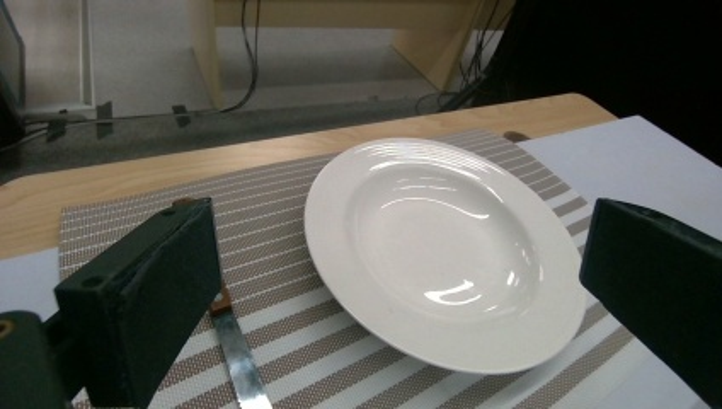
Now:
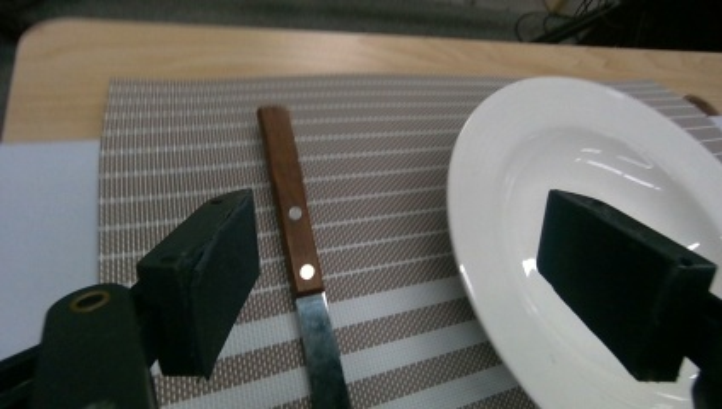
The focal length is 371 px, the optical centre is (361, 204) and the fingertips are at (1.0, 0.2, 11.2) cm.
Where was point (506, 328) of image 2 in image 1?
[354, 297]
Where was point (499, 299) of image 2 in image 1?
[348, 280]
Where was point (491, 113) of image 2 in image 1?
[334, 170]
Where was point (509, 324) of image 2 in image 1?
[357, 295]
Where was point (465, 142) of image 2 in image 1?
[316, 191]
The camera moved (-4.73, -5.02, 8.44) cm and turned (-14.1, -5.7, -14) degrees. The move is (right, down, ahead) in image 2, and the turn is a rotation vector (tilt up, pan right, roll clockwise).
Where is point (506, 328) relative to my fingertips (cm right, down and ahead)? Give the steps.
In image 1: (354, 297)
Lens distortion: small
Without the rotation = (354, 297) rotated by (14.1, 5.7, 14) degrees = (380, 205)
Shift in x = 380 - 506 = -126 px
Pixels from centre = 380 - 361 = 19 px
Depth = (focal length * move right - pixels from centre * move ahead) / shift = (371 * (-4.73) - 19 * 8.44) / (-126) = (-1754.83 - 160.36) / (-126) = -1915.19 / (-126) = 15.2 cm
Right of the camera = (x - centre x) * depth / focal length = (506 - 361) * 15.2 / 371 = 5.9 cm
Down from the camera = (y - centre y) * depth / focal length = (328 - 204) * 15.2 / 371 = 5.1 cm
From the fingertips = (right, down, depth) - fingertips = (5.9, 5.1, 15.2) - (1.0, 0.2, 11.2) = (4.9, 4.9, 4.0) cm
Between the fingers? no
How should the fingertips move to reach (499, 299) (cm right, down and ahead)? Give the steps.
In image 1: (348, 280)
Lens distortion: small
Without the rotation = (348, 280) rotated by (14.1, 5.7, 14) degrees = (378, 188)
Shift in x = 378 - 499 = -121 px
Pixels from centre = 378 - 361 = 17 px
Depth = (focal length * move right - pixels from centre * move ahead) / shift = (371 * (-4.73) - 17 * 8.44) / (-121) = (-1754.83 - 143.48) / (-121) = -1898.31 / (-121) = 15.7 cm
Right of the camera = (x - centre x) * depth / focal length = (499 - 361) * 15.7 / 371 = 5.8 cm
Down from the camera = (y - centre y) * depth / focal length = (299 - 204) * 15.7 / 371 = 4.0 cm
From the fingertips = (right, down, depth) - fingertips = (5.8, 4.0, 15.7) - (1.0, 0.2, 11.2) = (4.8, 3.8, 4.5) cm
Between the fingers? no
